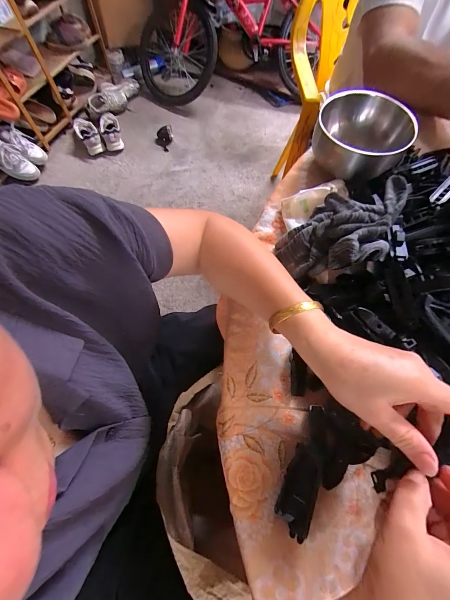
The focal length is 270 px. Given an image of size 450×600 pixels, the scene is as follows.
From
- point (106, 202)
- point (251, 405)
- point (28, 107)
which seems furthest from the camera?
point (28, 107)

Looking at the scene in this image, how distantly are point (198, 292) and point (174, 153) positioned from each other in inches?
29.90

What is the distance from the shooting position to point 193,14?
1167 millimetres

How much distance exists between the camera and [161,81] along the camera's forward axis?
1.41 meters

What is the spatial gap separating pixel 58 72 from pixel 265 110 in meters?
1.08

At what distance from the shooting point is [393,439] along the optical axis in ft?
0.67

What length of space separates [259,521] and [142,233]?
30.3 centimetres

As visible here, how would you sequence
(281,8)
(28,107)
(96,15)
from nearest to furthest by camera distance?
1. (96,15)
2. (28,107)
3. (281,8)

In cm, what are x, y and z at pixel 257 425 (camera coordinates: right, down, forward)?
(3.5, 13.4, 28.7)

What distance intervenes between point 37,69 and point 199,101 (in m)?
0.74

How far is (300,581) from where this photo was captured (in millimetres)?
242

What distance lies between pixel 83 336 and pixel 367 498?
32.0cm

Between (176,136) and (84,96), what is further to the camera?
(176,136)

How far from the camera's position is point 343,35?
101.4cm

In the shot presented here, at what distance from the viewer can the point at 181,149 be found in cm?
139.8

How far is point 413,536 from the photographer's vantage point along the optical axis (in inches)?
6.98

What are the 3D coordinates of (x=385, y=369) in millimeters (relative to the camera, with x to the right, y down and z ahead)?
(122, 53, 203)

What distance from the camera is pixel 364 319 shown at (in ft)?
0.95

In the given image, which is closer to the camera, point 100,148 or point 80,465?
point 80,465

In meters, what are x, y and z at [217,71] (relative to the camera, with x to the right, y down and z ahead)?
(-0.042, -1.280, 1.499)

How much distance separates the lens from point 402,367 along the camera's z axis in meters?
0.20

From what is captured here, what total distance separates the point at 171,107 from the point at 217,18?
43.4 centimetres

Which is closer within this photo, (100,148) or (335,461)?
(335,461)
